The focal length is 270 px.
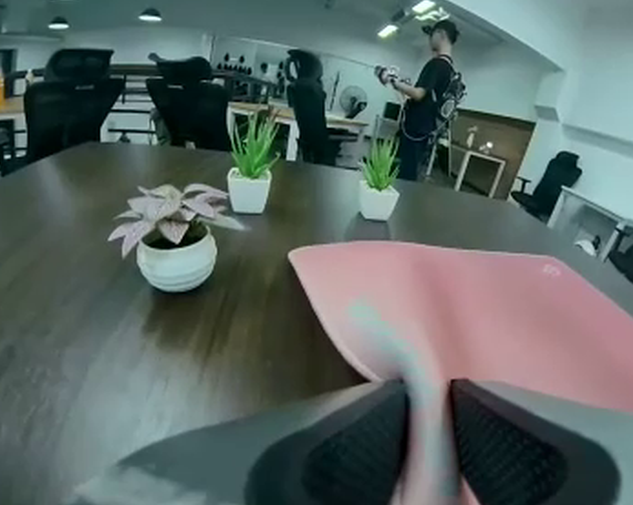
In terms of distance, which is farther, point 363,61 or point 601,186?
point 363,61

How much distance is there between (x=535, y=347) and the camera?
0.188 metres

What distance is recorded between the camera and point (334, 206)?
43.7 centimetres

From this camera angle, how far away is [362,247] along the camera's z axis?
314mm

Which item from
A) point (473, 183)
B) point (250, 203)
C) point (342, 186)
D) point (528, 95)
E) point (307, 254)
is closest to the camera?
point (307, 254)

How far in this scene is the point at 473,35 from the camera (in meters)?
3.403

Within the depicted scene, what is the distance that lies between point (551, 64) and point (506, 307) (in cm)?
362.0

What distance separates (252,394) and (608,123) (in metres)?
3.459

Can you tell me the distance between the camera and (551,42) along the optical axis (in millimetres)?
1745

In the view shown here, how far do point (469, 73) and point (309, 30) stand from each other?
118.19 inches

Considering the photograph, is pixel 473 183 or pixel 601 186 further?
pixel 473 183

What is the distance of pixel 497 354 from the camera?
0.604ft

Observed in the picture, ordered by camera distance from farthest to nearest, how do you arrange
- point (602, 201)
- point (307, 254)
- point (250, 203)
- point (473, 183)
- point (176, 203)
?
point (473, 183)
point (602, 201)
point (250, 203)
point (307, 254)
point (176, 203)

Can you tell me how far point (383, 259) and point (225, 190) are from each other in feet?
0.911

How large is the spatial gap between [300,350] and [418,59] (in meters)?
5.999

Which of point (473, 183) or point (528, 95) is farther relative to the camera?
point (473, 183)

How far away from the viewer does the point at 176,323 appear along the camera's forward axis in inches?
8.03

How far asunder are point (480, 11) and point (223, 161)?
111.59 inches

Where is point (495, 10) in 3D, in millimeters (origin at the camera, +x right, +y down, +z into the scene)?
(1472, -2368, 1686)

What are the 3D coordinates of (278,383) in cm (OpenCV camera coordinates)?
(-2.7, 8.0, 17.0)

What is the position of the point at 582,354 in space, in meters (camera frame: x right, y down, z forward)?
(0.244, 0.107, 0.172)

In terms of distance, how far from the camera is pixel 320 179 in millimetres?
557

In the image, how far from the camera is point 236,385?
0.167 meters
